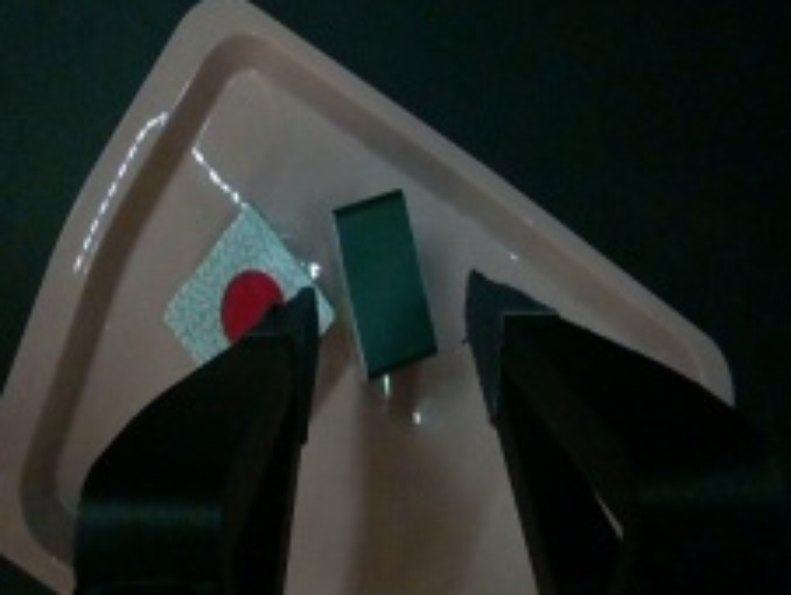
width of the dark green slice at x=379, y=278? around 0.020 meters
Is the pink tray nearer to the camera than the dark green slice at x=379, y=278, or the other way round? the dark green slice
Distance between the dark green slice at x=379, y=278 and the pink tray at x=180, y=166 please around 0.078 meters
How far off is the red-and-white slice at x=239, y=313 from whoever took this picture? around 0.160 meters
